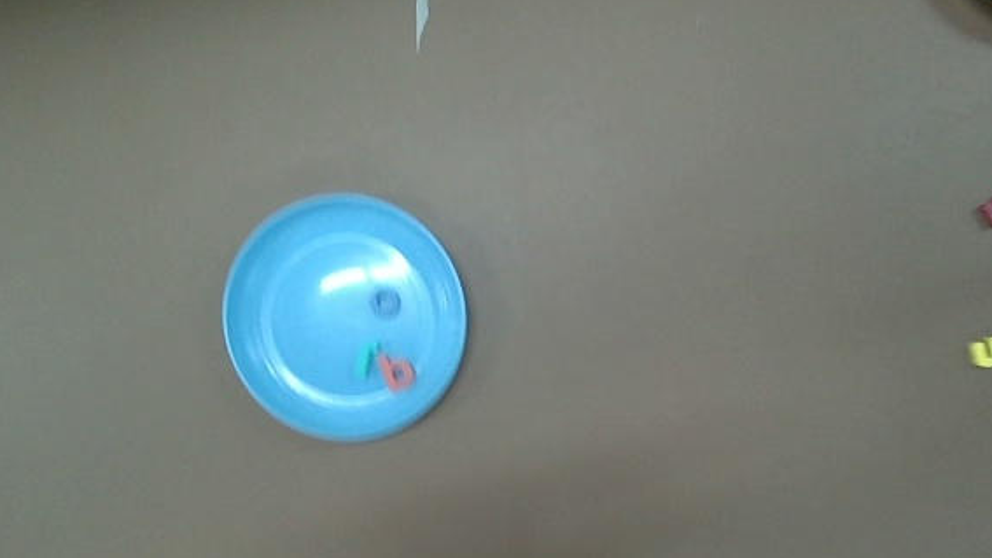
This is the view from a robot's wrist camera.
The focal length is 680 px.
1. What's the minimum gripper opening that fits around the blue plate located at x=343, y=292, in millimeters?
199
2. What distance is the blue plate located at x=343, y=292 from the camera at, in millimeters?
568
